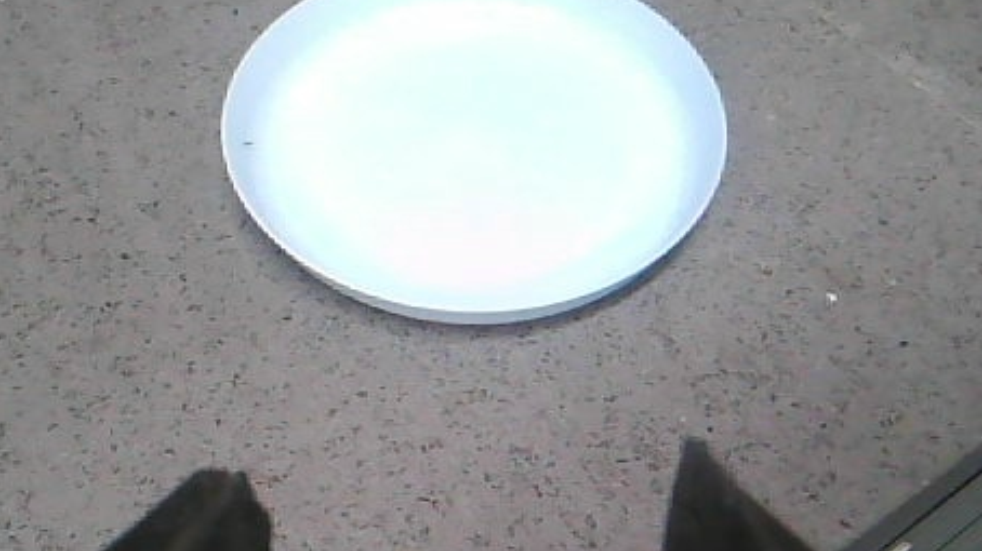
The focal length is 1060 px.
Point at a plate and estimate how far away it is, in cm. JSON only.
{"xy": [474, 137], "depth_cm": 40.4}
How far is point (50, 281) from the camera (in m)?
0.37
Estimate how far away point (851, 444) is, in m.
0.33
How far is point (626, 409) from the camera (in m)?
0.34
